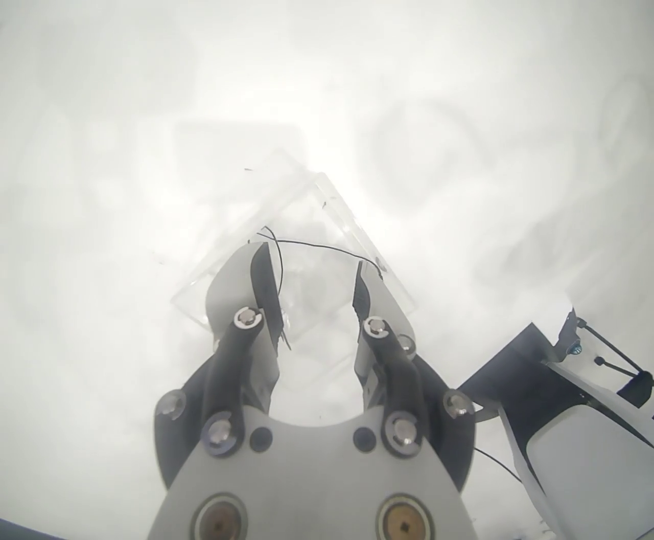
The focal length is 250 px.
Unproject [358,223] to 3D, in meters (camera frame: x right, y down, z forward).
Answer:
(0.027, -0.031, 0.163)

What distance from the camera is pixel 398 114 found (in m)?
0.140

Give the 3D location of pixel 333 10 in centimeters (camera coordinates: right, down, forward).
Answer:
(0.8, -13.1, 11.5)

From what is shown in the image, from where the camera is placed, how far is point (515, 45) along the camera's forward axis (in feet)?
0.433

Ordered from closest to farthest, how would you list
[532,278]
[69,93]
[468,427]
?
[468,427]
[69,93]
[532,278]

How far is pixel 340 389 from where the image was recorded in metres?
0.223

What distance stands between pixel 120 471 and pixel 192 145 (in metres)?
0.312

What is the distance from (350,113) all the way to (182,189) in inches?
4.14

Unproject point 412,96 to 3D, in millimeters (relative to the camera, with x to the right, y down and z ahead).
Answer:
(54, -100, 137)

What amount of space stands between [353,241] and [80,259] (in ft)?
0.567

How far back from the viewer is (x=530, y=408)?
567 mm

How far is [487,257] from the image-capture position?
0.190 metres

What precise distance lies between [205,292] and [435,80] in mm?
193

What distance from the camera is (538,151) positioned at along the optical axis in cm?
16.1

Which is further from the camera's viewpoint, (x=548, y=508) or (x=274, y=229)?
(x=548, y=508)

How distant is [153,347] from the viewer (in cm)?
17.4

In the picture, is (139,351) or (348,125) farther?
(139,351)

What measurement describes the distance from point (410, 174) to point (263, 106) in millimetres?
96

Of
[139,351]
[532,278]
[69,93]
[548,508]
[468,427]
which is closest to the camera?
[468,427]

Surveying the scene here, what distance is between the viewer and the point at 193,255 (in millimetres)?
154

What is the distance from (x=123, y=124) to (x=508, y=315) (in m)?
0.318

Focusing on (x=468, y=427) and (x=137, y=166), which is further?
(x=137, y=166)

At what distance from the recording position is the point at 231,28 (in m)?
0.112
